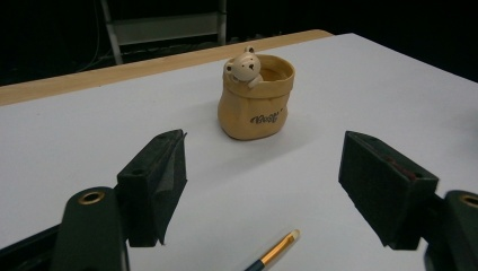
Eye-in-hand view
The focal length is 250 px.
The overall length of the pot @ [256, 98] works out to 4 in.
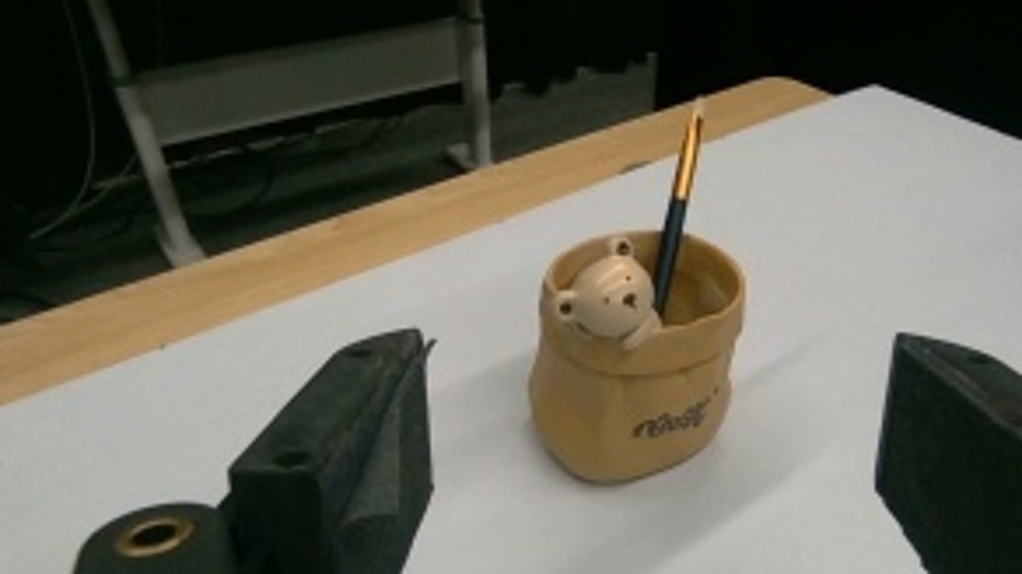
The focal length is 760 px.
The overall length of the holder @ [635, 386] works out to 4 in.
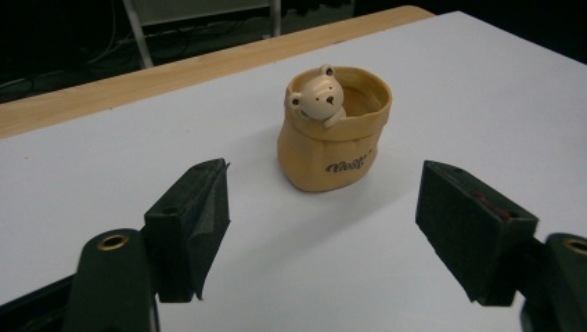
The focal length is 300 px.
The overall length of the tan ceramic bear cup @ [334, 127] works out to 4 in.
